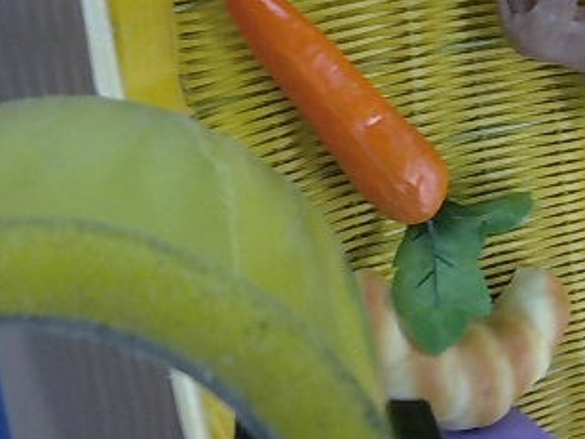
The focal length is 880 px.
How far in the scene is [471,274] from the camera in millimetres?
402

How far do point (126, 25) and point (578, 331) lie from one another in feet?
0.98

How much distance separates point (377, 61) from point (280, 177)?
0.769 ft

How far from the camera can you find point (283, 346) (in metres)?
0.12

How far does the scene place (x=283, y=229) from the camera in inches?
5.80

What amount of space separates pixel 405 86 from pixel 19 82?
6.71 inches

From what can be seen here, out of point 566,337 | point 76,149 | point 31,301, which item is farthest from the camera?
point 566,337

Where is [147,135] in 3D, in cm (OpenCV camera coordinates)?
(-2.5, -1.4, 14.8)

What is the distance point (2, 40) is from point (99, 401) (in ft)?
0.56

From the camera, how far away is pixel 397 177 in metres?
0.38

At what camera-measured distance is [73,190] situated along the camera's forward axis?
126 mm

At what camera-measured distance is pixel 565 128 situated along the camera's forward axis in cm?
44.0

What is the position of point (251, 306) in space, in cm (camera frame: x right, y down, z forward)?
(-0.6, 1.2, 12.2)

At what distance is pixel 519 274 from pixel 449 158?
0.237ft

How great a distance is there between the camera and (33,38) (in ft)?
1.15

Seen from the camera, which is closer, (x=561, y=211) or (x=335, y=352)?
(x=335, y=352)

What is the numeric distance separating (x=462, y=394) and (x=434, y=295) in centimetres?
5.0

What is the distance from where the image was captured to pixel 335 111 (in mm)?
367

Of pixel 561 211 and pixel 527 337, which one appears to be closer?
pixel 527 337

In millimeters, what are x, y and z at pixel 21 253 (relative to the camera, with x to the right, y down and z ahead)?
(-36, 4, 116)

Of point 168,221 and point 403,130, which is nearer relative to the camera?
point 168,221

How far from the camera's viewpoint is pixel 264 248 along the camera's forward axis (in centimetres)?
13.4

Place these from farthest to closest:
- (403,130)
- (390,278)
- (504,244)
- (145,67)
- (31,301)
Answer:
(504,244) > (390,278) > (403,130) > (145,67) > (31,301)
